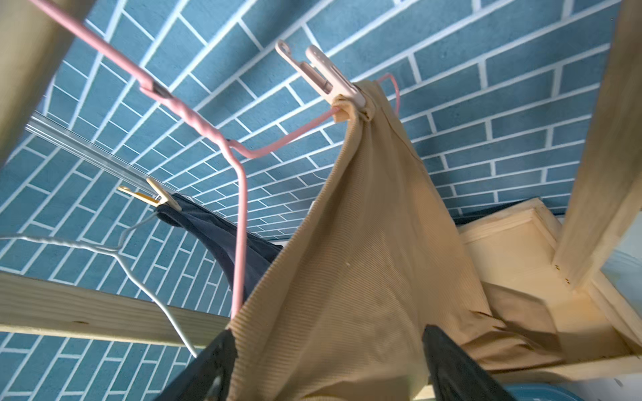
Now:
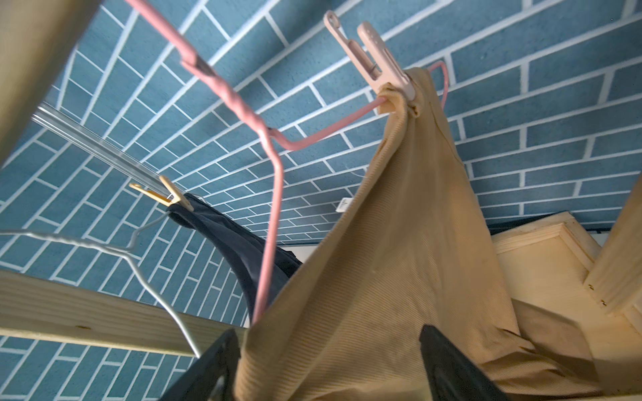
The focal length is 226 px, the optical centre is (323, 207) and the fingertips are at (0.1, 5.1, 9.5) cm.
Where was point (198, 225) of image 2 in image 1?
[186, 224]
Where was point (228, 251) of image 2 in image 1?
[216, 248]
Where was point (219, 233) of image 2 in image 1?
[208, 231]
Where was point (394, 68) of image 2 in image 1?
[342, 82]
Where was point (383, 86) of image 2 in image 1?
[335, 98]
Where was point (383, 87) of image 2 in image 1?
[335, 98]
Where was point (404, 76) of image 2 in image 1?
[353, 87]
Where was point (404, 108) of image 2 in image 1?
[355, 115]
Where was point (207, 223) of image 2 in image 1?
[194, 222]
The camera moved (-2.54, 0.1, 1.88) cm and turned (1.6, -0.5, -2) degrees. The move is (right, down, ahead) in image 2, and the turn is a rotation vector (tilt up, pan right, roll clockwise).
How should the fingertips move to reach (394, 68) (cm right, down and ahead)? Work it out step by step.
Same point in image 1: (342, 82)
Lens distortion: small
With the camera's turn undone = (342, 82) rotated by (-1.6, 0.5, 2) degrees = (348, 91)
Shift in x = 348 − 394 = -46 px
Pixels from centre = 348 − 323 = 25 px
Depth = (focal length × move right − pixels from centre × move ahead) ÷ shift = (226 × (-2.54) − 25 × 1.88) ÷ (-46) = (-574.04 − 47) ÷ (-46) = -621.04 ÷ (-46) = 13.5 cm
Right of the camera ≈ 4.2 cm
Down from the camera ≈ -7.8 cm
Offset = (right, down, depth) − fingertips = (4.2, -7.8, 13.5) − (0.1, 5.1, 9.5) = (4.1, -12.9, 4.0) cm
Between the fingers? no
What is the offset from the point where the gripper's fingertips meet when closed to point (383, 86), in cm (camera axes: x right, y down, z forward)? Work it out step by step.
Same point in image 1: (335, 98)
Lens distortion: small
With the camera's turn undone = (335, 98) rotated by (-1.6, 0.5, 2) degrees = (340, 106)
Shift in x = 340 − 383 = -43 px
Pixels from centre = 340 − 323 = 17 px
Depth = (focal length × move right − pixels from centre × move ahead) ÷ shift = (226 × (-2.54) − 17 × 1.88) ÷ (-43) = (-574.04 − 31.96) ÷ (-43) = -606 ÷ (-43) = 14.1 cm
Right of the camera ≈ 3.7 cm
Down from the camera ≈ -7.1 cm
Offset = (right, down, depth) − fingertips = (3.7, -7.1, 14.1) − (0.1, 5.1, 9.5) = (3.6, -12.2, 4.6) cm
Between the fingers? no
